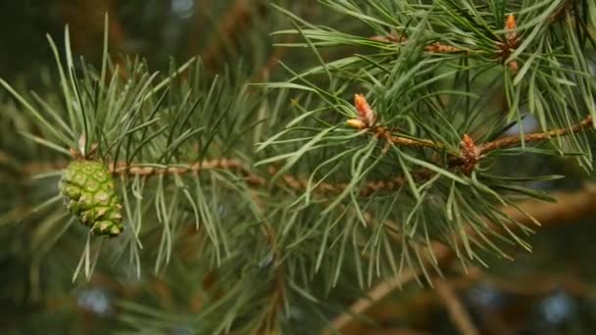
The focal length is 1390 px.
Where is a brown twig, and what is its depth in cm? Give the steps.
Pixel: (534, 136)
Endpoints: (480, 149), (592, 123)
Size in pixels = sqrt((592 - 480)^2 + (149 - 123)^2) = 115 px
Real size ≈ 5.0 cm
Distance = focal length * real size / size in pixels = 1390 * 5.0 / 115 = 60.4 cm
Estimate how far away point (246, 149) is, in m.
0.748
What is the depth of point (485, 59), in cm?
59.1
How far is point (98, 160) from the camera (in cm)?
66.0
